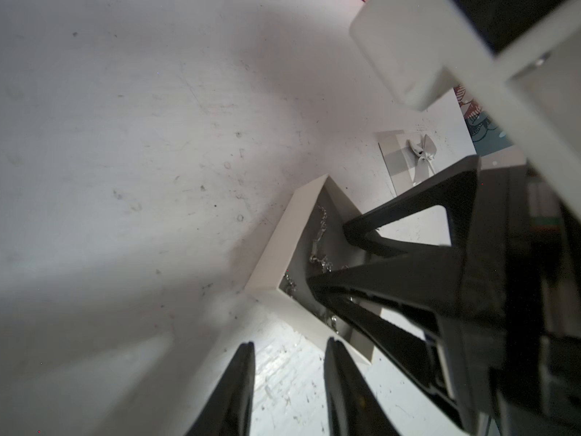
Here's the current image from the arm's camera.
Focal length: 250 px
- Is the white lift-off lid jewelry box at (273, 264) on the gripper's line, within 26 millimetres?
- Yep.
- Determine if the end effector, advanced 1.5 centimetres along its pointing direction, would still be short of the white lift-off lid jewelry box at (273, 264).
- Yep.
